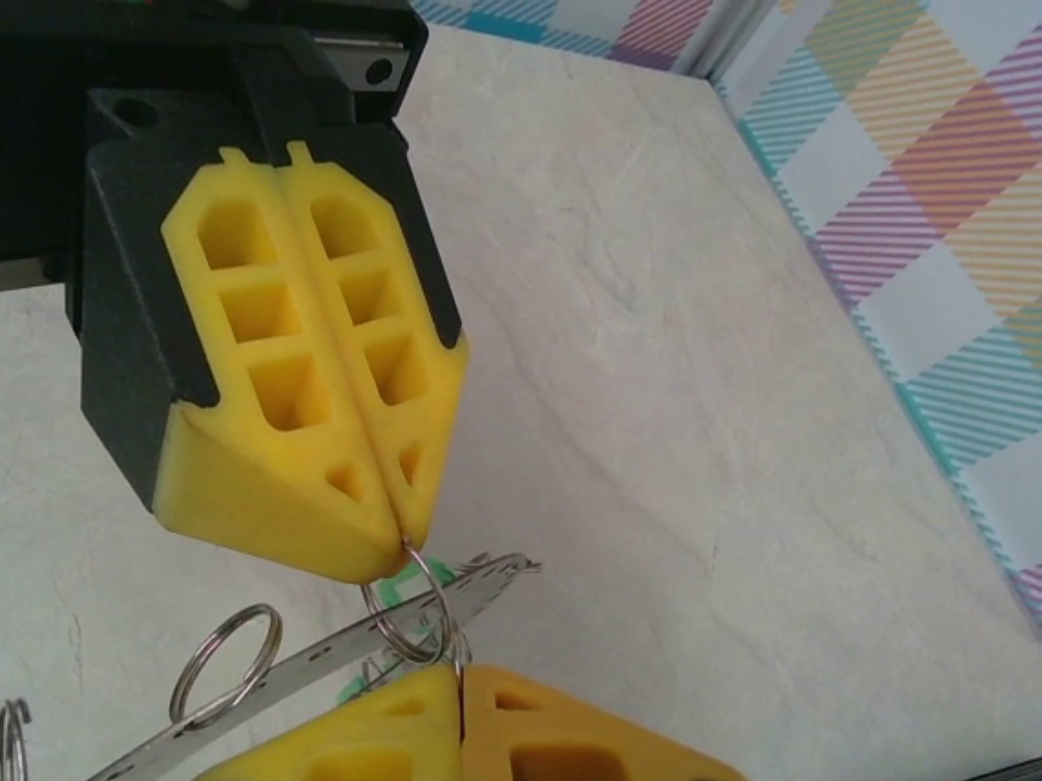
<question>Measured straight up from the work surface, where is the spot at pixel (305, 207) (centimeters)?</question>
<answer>26.1 cm</answer>
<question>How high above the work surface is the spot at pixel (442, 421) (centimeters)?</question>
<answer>24.7 cm</answer>
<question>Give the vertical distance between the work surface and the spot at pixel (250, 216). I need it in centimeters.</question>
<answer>26.0 cm</answer>
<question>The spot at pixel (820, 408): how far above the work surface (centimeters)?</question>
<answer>0.0 cm</answer>
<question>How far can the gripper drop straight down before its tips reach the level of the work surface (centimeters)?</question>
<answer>24.7 cm</answer>
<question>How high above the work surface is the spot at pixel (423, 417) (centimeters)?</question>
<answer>24.8 cm</answer>
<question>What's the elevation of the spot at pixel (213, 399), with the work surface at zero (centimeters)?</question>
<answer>25.5 cm</answer>
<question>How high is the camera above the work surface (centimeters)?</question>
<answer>33.8 cm</answer>
